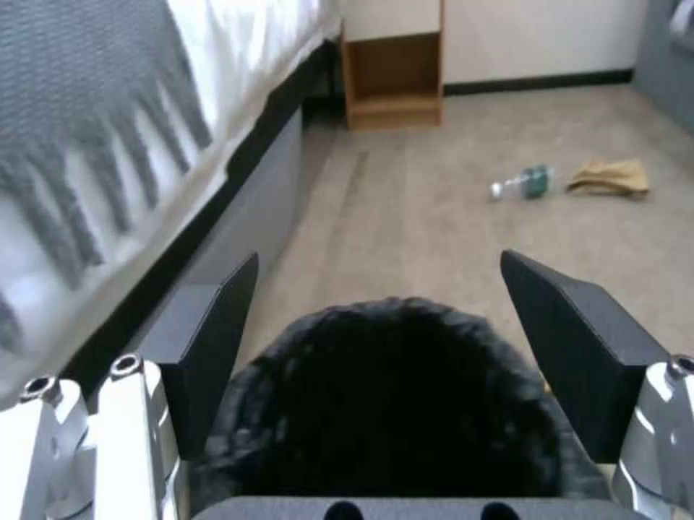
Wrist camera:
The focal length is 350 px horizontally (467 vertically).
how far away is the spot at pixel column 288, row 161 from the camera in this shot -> Roughly 1.006m
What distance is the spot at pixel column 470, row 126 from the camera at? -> Roughly 1.436m
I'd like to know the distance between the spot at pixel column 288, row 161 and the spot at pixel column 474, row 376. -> Roughly 0.803m
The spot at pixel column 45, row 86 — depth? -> Roughly 0.313m
